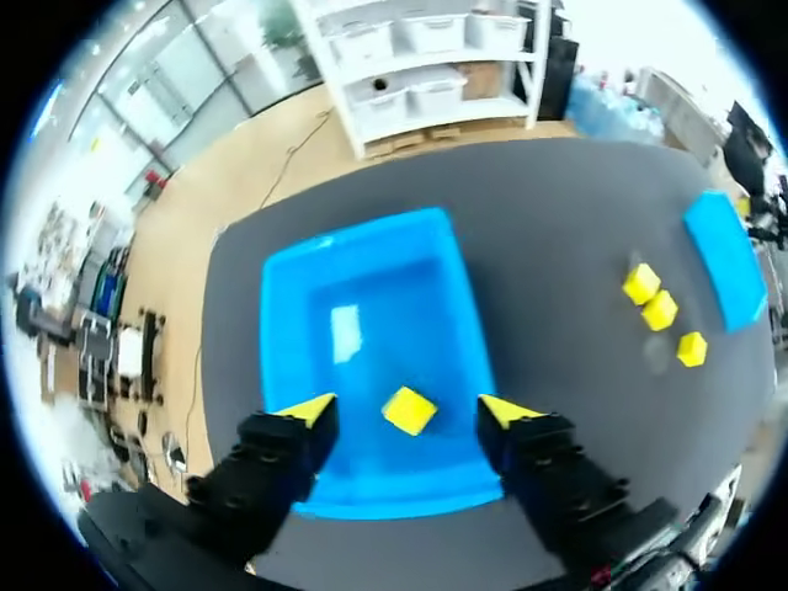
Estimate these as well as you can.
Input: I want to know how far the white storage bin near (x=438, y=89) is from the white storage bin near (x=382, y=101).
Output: Close to 11.8 inches.
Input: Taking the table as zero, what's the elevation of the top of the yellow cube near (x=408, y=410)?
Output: It reaches 1.3 inches.
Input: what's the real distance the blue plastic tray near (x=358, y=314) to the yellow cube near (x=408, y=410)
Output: It comes to 4.3 inches.
